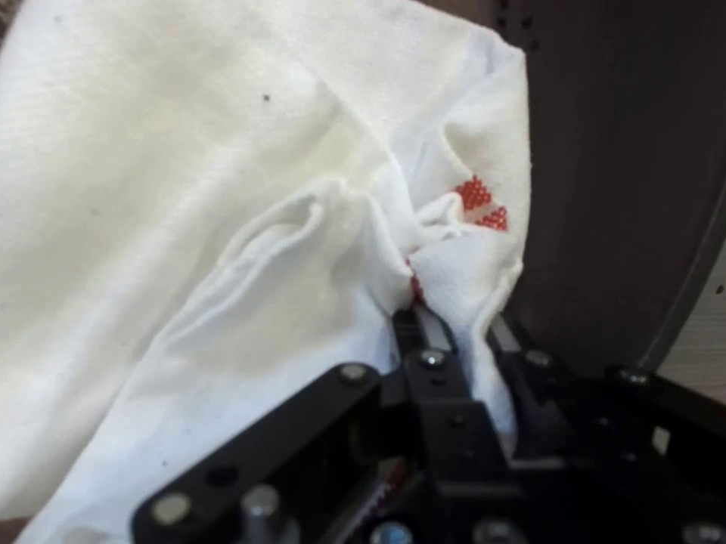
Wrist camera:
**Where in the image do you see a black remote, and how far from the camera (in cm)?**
I'd need a view that shows the black remote, and this one doesn't.

**Calculate the distance from the towel at pixel (165, 226) to the spot at (406, 120). No need to be exact. Tell me briefly.**
~8 cm

